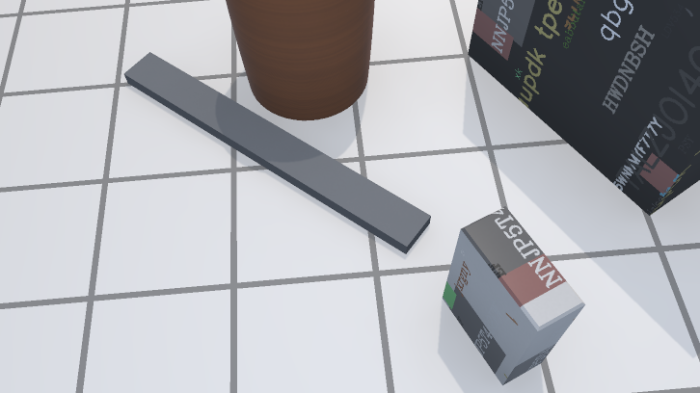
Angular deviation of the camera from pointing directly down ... 33°
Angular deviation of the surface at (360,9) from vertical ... 2°
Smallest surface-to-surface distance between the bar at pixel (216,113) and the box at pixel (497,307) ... 2.2 centimetres
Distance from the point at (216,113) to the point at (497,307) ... 15.1 centimetres
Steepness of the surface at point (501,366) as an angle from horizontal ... 90°
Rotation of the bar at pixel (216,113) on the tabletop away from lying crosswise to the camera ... 36°
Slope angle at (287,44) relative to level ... 88°
